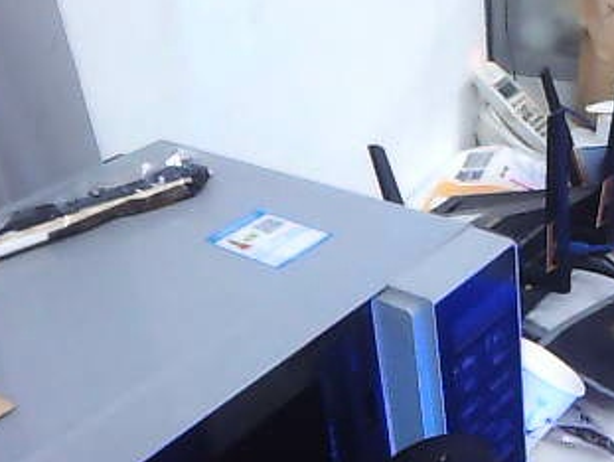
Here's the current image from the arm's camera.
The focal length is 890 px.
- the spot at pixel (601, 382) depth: 73.0 cm
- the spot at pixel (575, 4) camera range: 123.3 cm
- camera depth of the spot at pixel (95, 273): 51.9 cm
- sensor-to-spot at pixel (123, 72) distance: 79.1 cm
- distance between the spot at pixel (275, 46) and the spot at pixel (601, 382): 45.8 cm
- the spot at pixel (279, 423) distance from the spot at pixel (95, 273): 15.3 cm
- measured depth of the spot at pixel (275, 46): 91.7 cm
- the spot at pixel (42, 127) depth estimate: 83.6 cm
